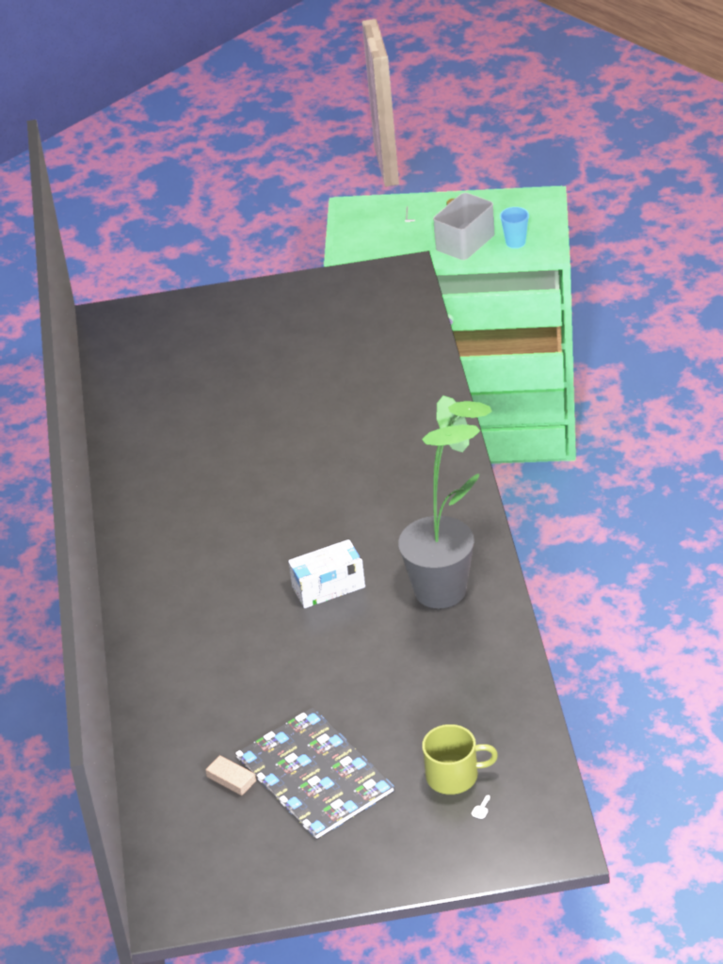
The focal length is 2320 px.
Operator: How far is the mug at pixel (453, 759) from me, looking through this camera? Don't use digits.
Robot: four hundred five centimetres
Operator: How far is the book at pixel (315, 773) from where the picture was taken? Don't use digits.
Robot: four hundred five centimetres
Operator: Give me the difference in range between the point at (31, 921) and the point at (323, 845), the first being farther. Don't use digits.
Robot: eighty centimetres
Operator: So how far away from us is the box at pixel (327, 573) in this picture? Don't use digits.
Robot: four hundred thirty-four centimetres
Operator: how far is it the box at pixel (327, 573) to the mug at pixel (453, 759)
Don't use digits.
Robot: forty-eight centimetres
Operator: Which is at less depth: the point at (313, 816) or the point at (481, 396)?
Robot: the point at (313, 816)
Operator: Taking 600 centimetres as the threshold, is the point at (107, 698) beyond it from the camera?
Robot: no
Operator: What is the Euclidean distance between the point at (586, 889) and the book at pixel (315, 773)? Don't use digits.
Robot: eighty-eight centimetres
